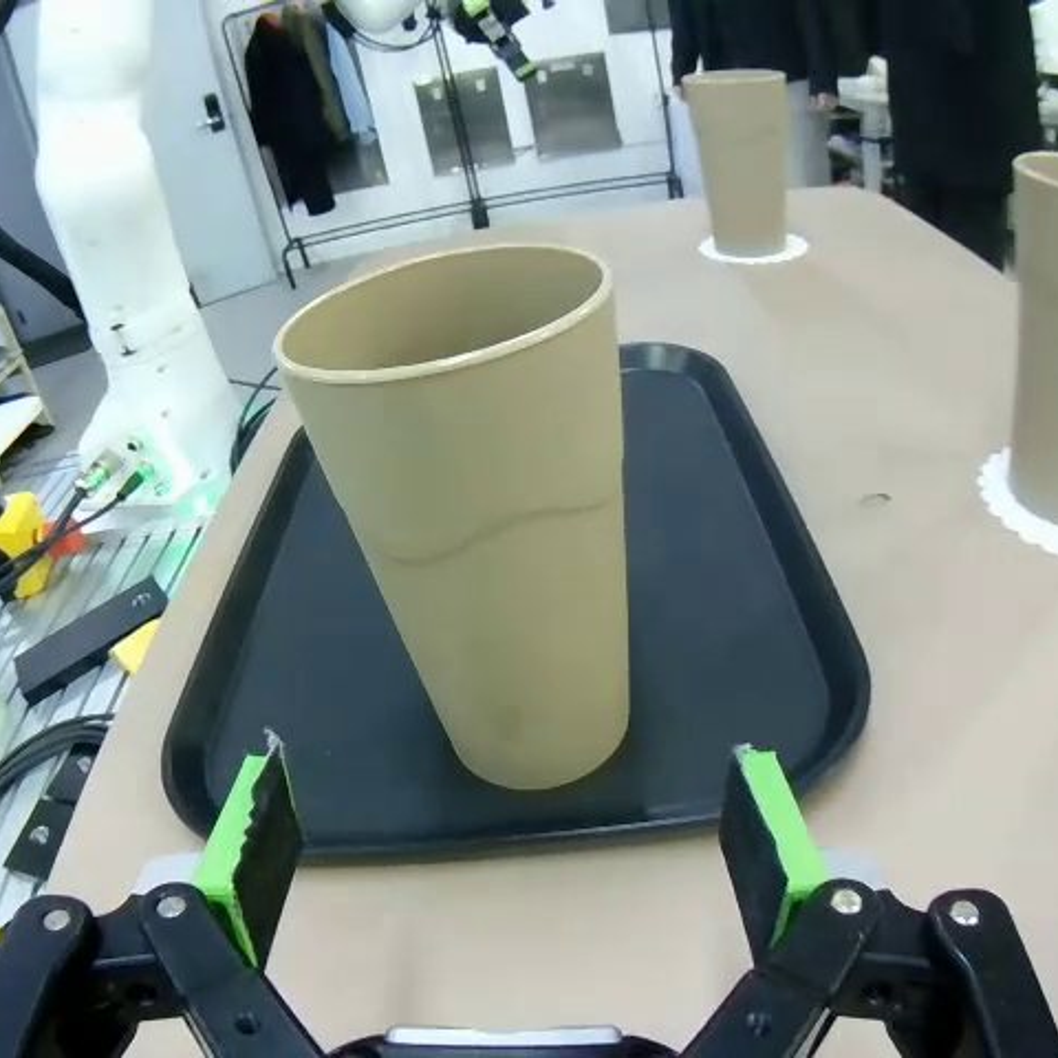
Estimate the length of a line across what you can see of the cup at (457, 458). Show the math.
Actual size ≈ 16.8 cm
Opposite edges: (437, 256), (489, 780)
Size in the image = √((489 - 437)² + (780 - 256)²) = 527 px
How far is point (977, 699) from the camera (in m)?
0.250
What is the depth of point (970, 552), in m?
0.309
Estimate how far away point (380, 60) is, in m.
3.324
